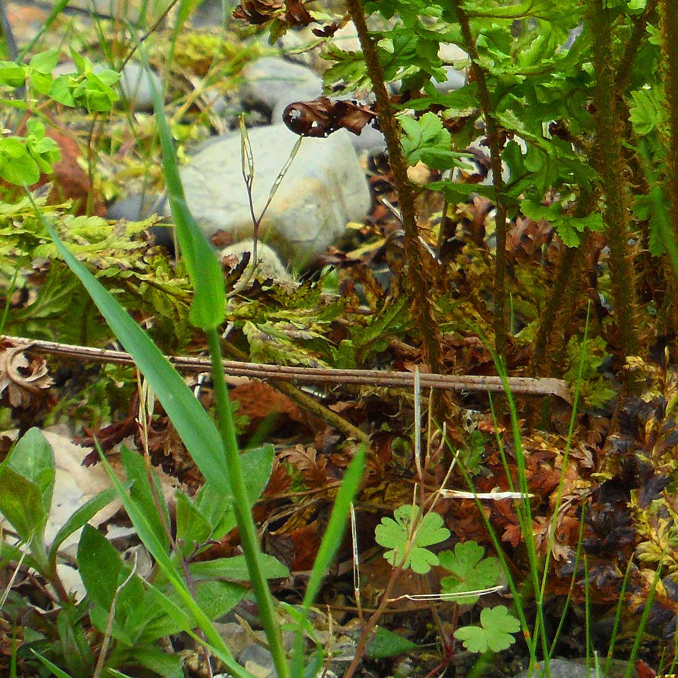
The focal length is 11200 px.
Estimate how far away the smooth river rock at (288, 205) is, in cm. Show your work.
Opposite edges: (184, 193), (371, 193)
Physical size ~ 5.9 cm
Size in pixels = 371 - 184 = 187 px
Depth = focal length * physical size / size in pixels = 11200 * 5.9 / 187 = 353.4 cm
